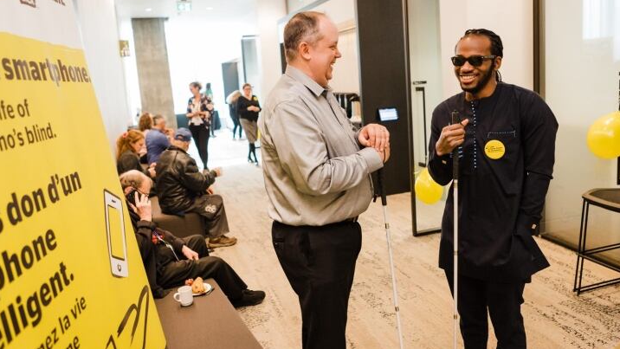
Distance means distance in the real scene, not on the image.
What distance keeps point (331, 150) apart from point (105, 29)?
6.24 meters

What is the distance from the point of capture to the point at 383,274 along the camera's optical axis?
4.01 meters

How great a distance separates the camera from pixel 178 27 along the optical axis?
1599cm

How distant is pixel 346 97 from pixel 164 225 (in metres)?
3.57

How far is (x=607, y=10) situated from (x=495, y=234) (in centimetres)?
255

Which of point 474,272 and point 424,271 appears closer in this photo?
point 474,272

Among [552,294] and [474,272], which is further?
[552,294]

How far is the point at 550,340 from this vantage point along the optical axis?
2.84 meters

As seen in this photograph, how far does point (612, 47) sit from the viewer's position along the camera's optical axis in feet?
11.9

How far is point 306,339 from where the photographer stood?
200 centimetres

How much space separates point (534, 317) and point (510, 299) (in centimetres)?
130

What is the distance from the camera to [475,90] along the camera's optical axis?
2.06 m

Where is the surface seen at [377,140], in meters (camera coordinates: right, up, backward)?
(0.26, 0.13, -1.91)

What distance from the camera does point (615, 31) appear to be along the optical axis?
11.8 ft

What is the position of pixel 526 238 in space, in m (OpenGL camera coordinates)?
(0.87, -0.26, -2.00)

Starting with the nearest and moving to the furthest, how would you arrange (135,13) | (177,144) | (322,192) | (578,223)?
(322,192), (578,223), (177,144), (135,13)

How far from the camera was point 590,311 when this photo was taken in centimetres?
314

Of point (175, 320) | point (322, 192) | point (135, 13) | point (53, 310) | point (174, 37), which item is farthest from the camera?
point (174, 37)

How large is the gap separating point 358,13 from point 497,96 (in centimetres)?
432

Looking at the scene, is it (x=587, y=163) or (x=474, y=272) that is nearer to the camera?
(x=474, y=272)

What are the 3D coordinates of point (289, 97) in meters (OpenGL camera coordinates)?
(-0.07, 0.28, -1.80)

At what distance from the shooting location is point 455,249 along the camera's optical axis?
2109 mm

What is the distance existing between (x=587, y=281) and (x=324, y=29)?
288 cm
